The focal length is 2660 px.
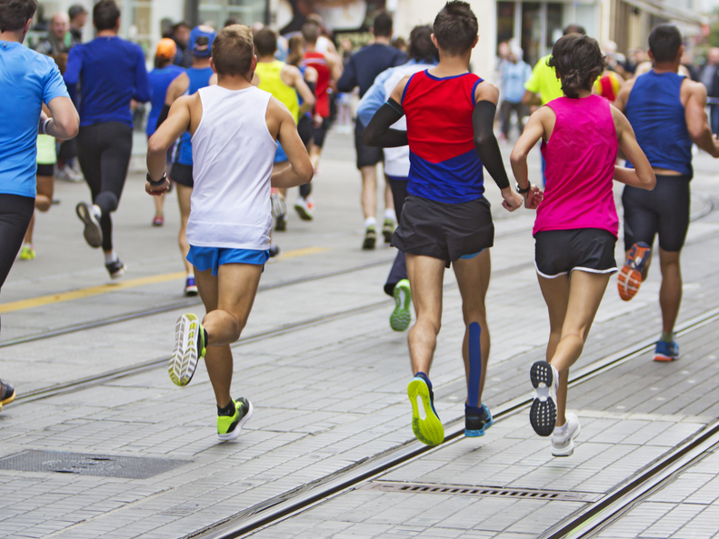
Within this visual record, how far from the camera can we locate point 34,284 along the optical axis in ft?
68.2

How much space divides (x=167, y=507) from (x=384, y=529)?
0.95 metres

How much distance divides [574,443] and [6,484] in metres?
2.73

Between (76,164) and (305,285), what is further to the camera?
(76,164)

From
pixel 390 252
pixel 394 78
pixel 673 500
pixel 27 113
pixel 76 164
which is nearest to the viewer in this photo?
pixel 673 500

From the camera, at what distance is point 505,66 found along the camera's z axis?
58.4 meters

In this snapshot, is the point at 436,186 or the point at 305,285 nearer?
the point at 436,186

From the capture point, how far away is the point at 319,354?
16014 mm

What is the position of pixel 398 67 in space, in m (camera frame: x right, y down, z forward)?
(0.27, -1.40, 18.49)

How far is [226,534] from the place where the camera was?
365 inches

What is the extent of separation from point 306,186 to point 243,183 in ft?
58.5

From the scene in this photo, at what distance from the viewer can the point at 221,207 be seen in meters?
11.5

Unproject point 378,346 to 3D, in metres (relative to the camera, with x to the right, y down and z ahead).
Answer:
(0.12, 0.48, 16.58)

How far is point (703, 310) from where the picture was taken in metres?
19.2

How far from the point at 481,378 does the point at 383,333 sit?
5684 mm

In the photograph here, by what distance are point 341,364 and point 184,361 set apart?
4.96 meters

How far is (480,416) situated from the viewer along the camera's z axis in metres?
11.9

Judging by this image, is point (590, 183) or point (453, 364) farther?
point (453, 364)

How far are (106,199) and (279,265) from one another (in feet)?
11.9

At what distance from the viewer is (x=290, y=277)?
2184cm

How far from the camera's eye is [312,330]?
1756 cm

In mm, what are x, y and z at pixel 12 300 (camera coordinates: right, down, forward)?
(-2525, 225, 19364)

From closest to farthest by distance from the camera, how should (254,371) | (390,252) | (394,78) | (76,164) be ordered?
(254,371), (394,78), (390,252), (76,164)
